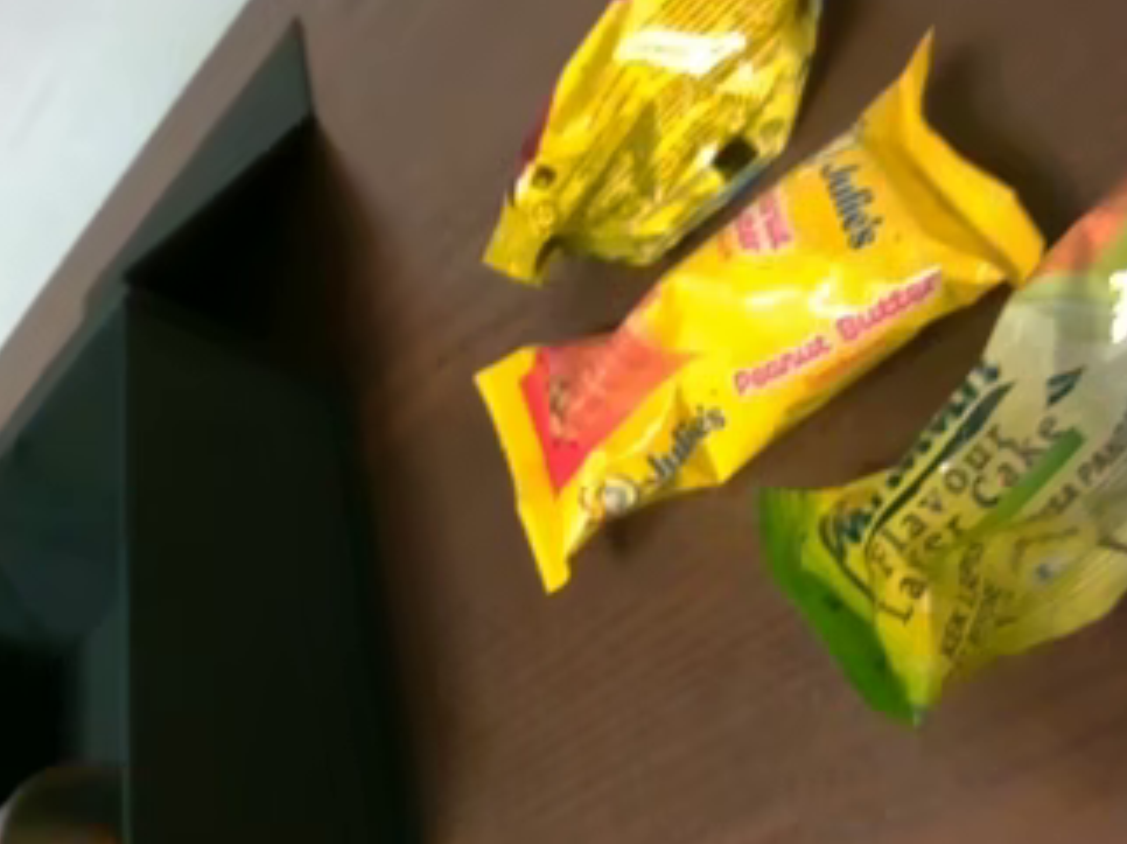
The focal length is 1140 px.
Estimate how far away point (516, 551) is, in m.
0.286
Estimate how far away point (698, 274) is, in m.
0.227
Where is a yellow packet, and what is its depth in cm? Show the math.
Location: (635, 411)
Endpoints: (512, 473), (968, 162)
Size in pixels = √((968 − 512)² + (473 − 162)²) = 552 px
Physical size ≈ 11.5 cm
Depth = focal length × physical size ÷ size in pixels = 1140 × 11.5 ÷ 552 = 23.8 cm
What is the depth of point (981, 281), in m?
0.197
